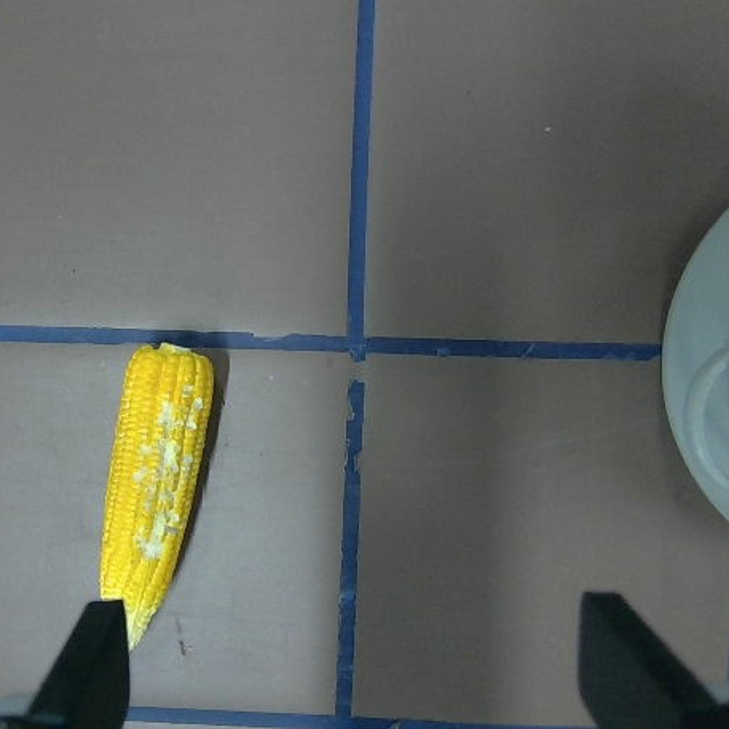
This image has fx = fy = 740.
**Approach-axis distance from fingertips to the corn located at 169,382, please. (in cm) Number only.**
25.0

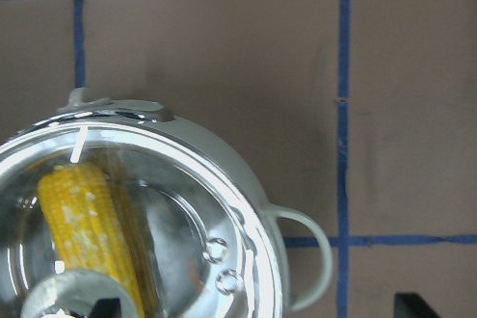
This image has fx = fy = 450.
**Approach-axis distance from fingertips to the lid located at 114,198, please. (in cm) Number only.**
20.4

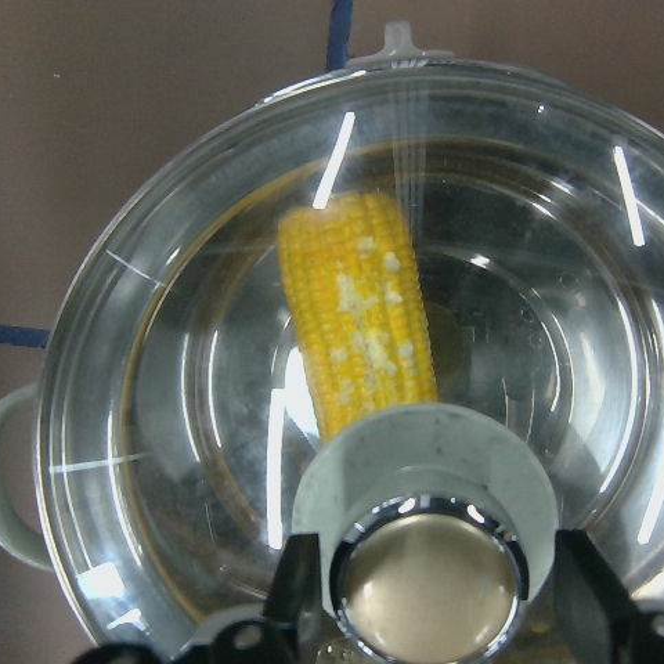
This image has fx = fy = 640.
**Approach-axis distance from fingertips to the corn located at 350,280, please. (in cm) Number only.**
7.7

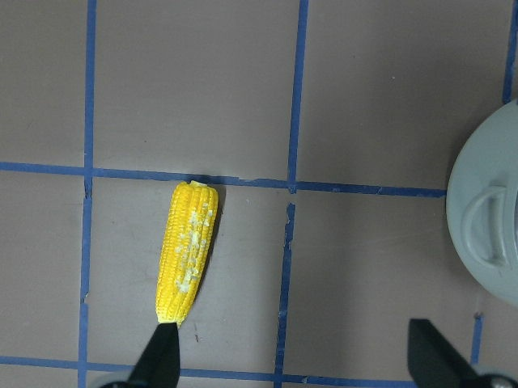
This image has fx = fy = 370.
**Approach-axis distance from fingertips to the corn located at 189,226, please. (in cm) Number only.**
23.8

